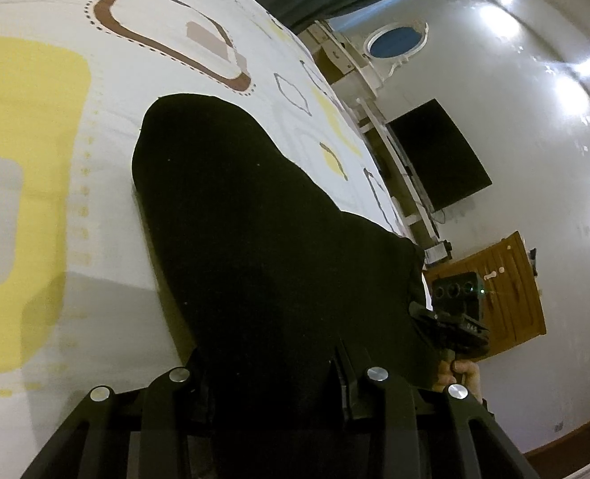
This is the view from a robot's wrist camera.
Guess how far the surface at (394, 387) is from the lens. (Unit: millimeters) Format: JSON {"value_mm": 69}
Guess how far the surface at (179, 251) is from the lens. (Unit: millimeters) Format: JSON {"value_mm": 101}
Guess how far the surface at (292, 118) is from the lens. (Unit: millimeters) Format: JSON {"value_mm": 416}
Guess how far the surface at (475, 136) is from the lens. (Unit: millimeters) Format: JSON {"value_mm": 1774}
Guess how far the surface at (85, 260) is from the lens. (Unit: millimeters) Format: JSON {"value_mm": 88}
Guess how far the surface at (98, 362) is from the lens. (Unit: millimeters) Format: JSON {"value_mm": 75}
